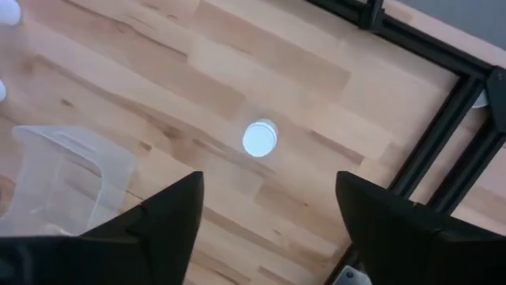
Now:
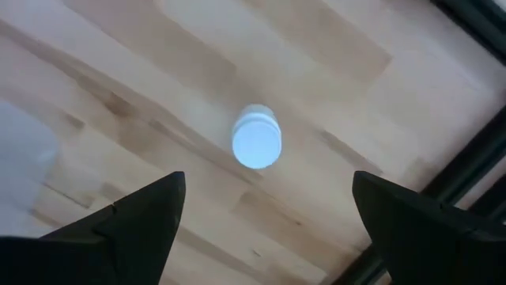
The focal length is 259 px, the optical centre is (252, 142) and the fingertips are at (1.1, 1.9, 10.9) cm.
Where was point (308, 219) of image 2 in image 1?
[314, 201]
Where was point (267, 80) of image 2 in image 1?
[267, 101]
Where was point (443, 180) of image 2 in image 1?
[414, 157]
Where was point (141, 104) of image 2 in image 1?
[186, 129]
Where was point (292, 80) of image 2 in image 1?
[284, 99]
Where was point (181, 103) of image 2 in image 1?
[212, 125]
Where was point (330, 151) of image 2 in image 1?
[320, 145]
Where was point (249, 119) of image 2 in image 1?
[257, 129]
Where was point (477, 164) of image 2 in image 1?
[435, 140]
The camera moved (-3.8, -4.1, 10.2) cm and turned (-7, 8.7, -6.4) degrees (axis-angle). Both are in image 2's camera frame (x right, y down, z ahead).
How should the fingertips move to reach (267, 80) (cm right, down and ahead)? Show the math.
Same point in image 1: (267, 101)
Lens distortion: small
With the camera's turn undone = (267, 101) rotated by (7, -8.7, 6.4) degrees = (234, 67)
Parallax in x = 234 - 267 = -33 px
Pixels from centre = 234 - 252 = -18 px
Depth = (focal length * move right - pixels from centre * move ahead) / parallax = (259 * (-3.8) - (-18) * 10.2) / (-33) = (-984.2 - (-183.6)) / (-33) = -800.6 / (-33) = 24.3 cm
Right of the camera = (x - centre x) * depth / focal length = (267 - 252) * 24.3 / 259 = 1.4 cm
Down from the camera = (y - centre y) * depth / focal length = (80 - 142) * 24.3 / 259 = -5.8 cm
Offset = (right, down, depth) - fingertips = (1.4, -5.8, 24.3) - (1.1, 1.9, 10.9) = (0.3, -7.7, 13.4) cm
Between the fingers? no
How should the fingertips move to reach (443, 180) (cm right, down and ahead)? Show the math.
Same point in image 1: (414, 157)
Lens distortion: small
With the camera's turn undone = (414, 157) rotated by (7, -8.7, 6.4) degrees = (363, 140)
Parallax in x = 363 - 443 = -80 px
Pixels from centre = 363 - 252 = 111 px
Depth = (focal length * move right - pixels from centre * move ahead) / parallax = (259 * (-3.8) - 111 * 10.2) / (-80) = (-984.2 - 1132.2) / (-80) = -2116.4 / (-80) = 26.5 cm
Right of the camera: about 20.0 cm
Down from the camera: about 3.9 cm
Offset = (right, down, depth) - fingertips = (20.0, 3.9, 26.5) - (1.1, 1.9, 10.9) = (18.9, 2.0, 15.6) cm
Between the fingers? no
